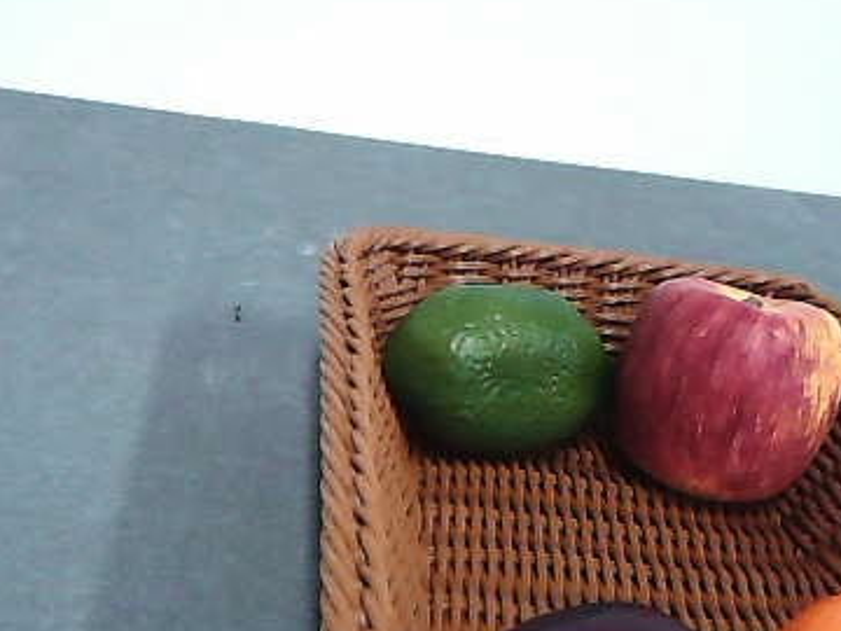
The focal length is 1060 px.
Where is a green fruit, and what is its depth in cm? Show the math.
Position in the image: (491, 368)
Edges: (495, 286), (495, 454)
Size in the image = 454 − 286 = 168 px
True size ≈ 5.7 cm
Depth = focal length × true size ÷ size in the image = 1060 × 5.7 ÷ 168 = 36.0 cm
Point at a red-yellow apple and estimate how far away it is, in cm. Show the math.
Position in the image: (732, 375)
Edges: (620, 368), (833, 418)
Size in the image = √((833 − 620)² + (418 − 368)²) = 219 px
True size ≈ 6.8 cm
Depth = focal length × true size ÷ size in the image = 1060 × 6.8 ÷ 219 = 32.9 cm
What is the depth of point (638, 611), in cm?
22.5
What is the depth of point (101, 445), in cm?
36.9
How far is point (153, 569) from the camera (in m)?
0.318
